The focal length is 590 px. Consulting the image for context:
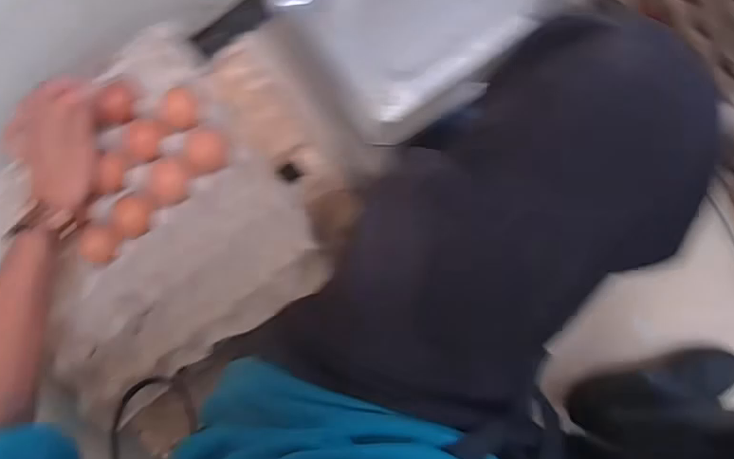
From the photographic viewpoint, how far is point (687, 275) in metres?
0.76

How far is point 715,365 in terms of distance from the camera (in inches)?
27.47

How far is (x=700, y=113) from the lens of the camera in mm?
312

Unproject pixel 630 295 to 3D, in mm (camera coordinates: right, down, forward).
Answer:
(389, 98, 798)

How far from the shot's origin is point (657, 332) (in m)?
0.81

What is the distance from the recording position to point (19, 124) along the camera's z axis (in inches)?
17.88

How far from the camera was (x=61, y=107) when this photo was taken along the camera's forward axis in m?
0.46

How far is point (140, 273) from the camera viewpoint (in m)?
0.51

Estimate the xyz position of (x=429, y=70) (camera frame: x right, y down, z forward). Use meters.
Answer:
(0.073, -0.181, 0.650)

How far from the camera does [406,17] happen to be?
2.185ft

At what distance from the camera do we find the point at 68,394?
52.6cm
